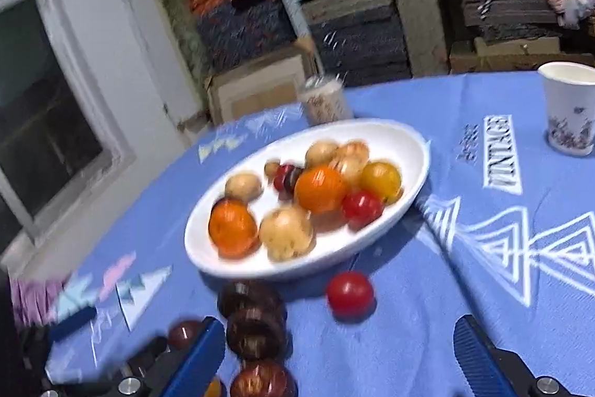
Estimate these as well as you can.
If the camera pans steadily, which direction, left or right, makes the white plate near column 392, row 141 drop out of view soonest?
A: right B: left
B

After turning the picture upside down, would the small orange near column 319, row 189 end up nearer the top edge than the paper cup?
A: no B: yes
B

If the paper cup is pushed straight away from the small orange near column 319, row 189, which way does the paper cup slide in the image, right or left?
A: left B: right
B

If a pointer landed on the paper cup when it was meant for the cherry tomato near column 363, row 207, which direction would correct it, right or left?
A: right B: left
B

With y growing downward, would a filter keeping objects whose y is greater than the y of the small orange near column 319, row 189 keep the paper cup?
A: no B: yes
A

